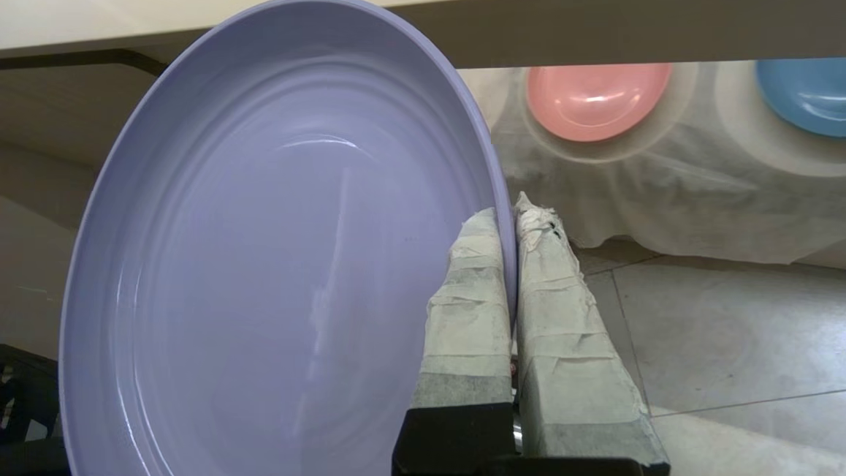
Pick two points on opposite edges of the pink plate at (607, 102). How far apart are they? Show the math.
Real span ≈ 18.0 cm
Endpoints: (528, 105), (657, 101)
Span in the image = √((657 - 528)² + (105 - 101)²) = 129 px
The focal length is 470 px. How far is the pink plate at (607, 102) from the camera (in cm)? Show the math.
Depth = focal length × real span / span in the image = 470 × 18.0 / 129 = 65.6 cm
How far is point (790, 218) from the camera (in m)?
0.624
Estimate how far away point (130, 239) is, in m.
0.201
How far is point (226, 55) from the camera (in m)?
0.180
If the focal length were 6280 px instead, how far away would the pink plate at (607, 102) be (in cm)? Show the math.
Depth = focal length × real span / span in the image = 6280 × 18.0 / 129 = 876.3 cm
